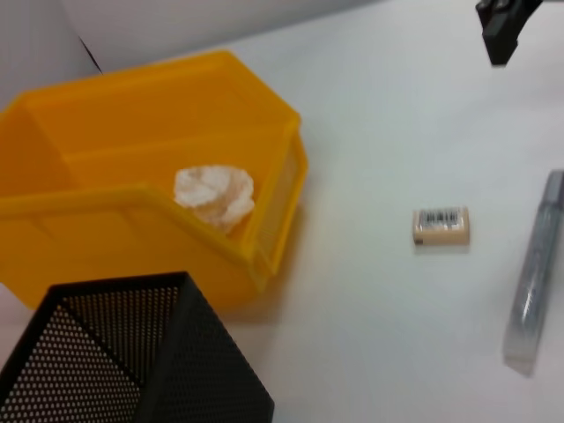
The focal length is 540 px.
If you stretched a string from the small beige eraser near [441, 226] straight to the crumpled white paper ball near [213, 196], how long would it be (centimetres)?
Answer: About 15.0 centimetres.
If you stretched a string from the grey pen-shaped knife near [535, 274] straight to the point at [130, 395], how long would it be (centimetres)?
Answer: About 21.8 centimetres.
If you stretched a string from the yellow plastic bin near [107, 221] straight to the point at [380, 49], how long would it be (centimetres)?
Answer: About 36.4 centimetres.
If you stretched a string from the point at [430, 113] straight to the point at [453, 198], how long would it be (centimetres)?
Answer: About 10.8 centimetres.
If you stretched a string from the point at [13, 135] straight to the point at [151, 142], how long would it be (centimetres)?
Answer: About 10.0 centimetres.
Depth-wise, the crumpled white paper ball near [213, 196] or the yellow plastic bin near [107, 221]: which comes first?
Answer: The yellow plastic bin.
